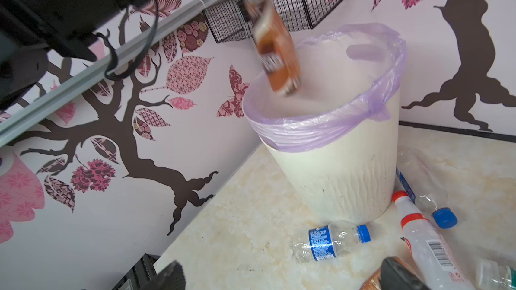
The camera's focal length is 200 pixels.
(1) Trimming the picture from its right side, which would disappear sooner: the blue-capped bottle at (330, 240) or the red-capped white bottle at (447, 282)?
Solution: the red-capped white bottle
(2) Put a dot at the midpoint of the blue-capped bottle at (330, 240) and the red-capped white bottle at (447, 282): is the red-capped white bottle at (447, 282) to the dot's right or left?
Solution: right
